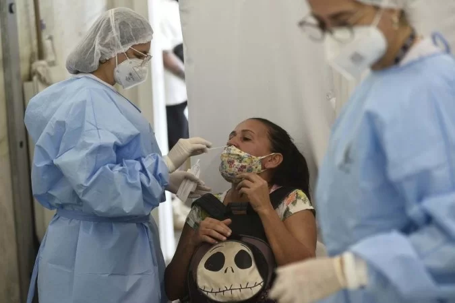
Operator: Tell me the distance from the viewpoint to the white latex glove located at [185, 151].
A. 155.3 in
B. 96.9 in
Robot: B. 96.9 in
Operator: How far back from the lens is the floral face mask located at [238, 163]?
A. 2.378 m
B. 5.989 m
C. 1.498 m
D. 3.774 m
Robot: A. 2.378 m
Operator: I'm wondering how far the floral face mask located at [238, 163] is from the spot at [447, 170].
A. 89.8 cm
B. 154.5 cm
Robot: A. 89.8 cm
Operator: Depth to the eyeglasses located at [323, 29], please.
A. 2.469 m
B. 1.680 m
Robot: B. 1.680 m
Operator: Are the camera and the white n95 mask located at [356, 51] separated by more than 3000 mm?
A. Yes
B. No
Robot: B. No
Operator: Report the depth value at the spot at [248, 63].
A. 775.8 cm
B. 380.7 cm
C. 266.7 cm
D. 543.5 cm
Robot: C. 266.7 cm
